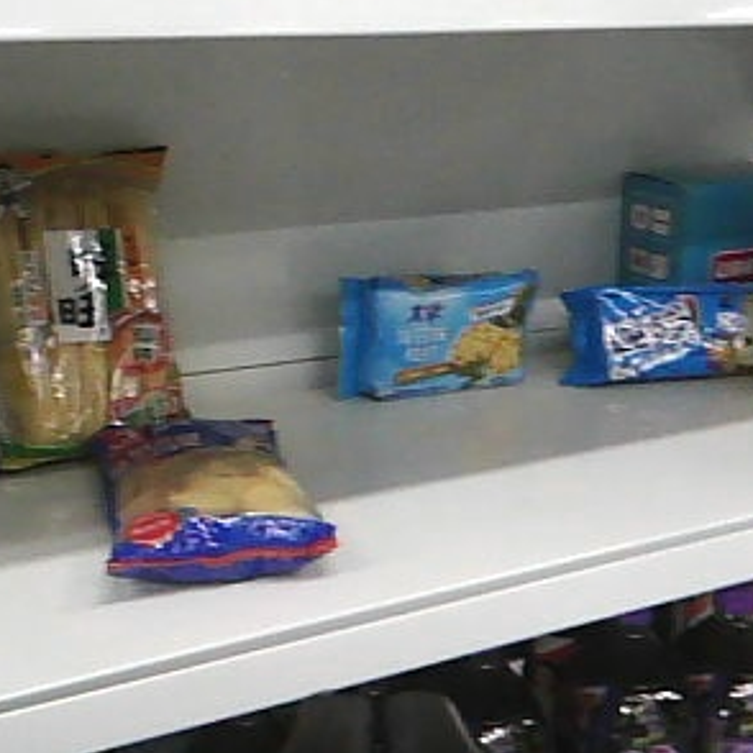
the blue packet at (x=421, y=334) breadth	8.6cm
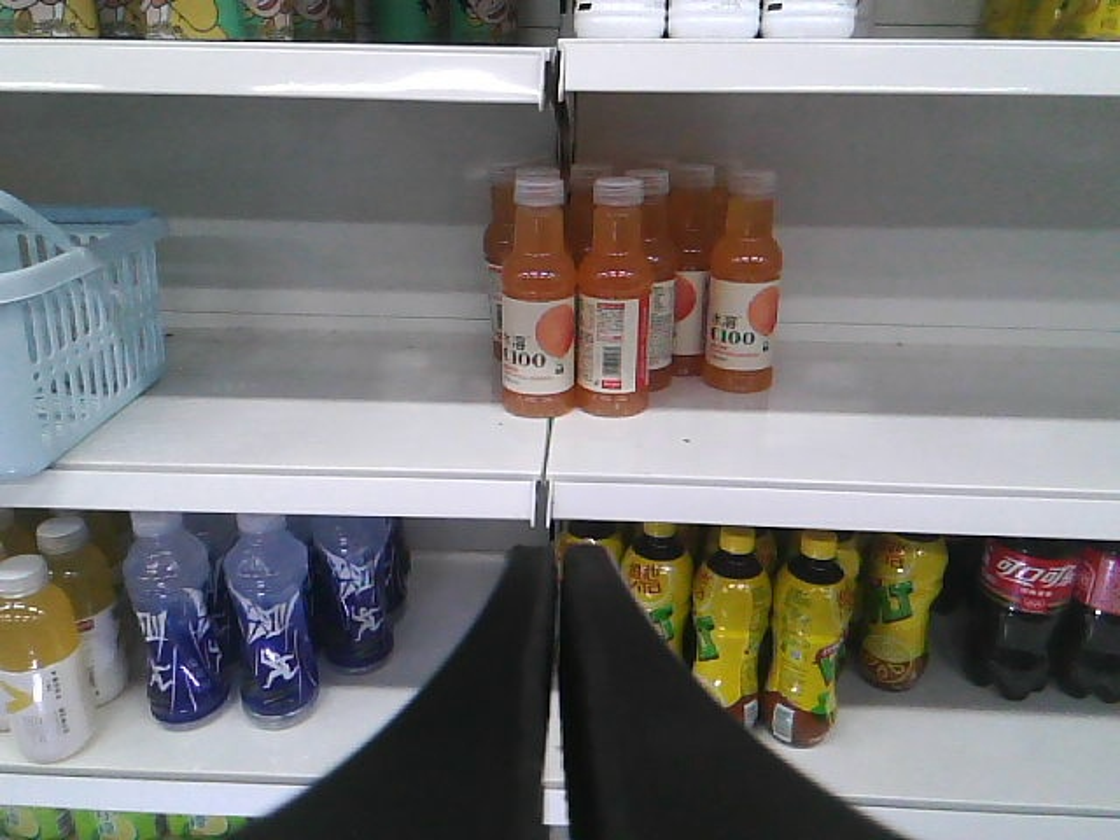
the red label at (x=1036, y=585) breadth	5.3cm
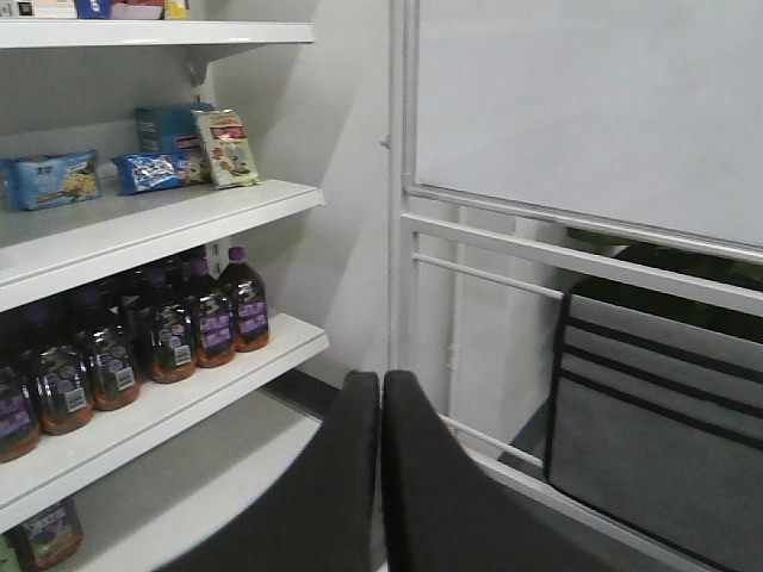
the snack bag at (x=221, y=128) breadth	8.6cm
